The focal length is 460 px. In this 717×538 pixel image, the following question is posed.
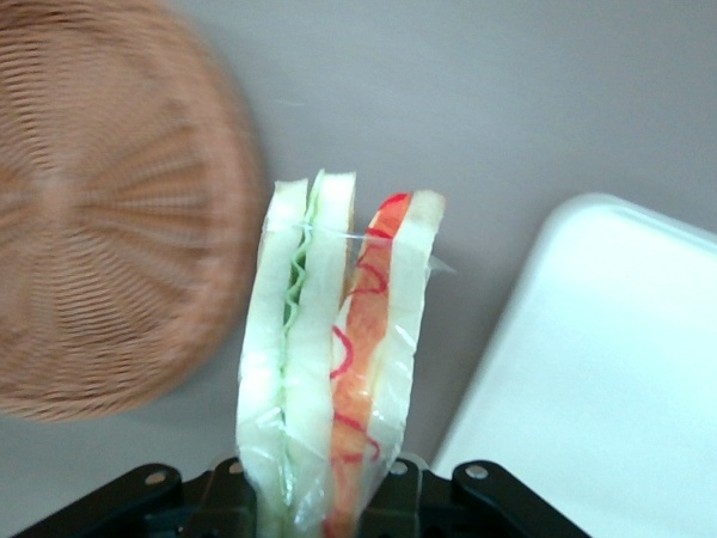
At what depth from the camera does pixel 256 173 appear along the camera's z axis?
315 millimetres

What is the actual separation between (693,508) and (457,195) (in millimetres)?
298

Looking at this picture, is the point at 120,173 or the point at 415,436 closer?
the point at 120,173

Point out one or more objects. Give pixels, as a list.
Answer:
- triangular clear-wrapped sandwich wedge (330, 371)

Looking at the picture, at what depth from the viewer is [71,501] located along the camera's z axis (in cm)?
38.3

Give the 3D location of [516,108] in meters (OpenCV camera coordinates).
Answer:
(0.101, -0.102, 0.297)

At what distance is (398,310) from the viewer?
0.113 m

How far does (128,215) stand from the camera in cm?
31.5

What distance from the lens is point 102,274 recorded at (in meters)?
0.325

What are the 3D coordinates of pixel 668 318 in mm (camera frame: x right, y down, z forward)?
(213, 34, 316)

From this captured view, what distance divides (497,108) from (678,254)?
0.507 ft

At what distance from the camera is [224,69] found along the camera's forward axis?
11.91 inches

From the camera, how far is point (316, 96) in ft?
0.993

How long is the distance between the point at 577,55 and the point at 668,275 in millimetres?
156

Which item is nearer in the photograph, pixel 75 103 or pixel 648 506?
pixel 75 103

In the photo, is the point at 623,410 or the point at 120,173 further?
the point at 623,410

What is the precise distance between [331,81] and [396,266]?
220mm

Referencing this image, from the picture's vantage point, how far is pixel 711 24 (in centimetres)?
28.1
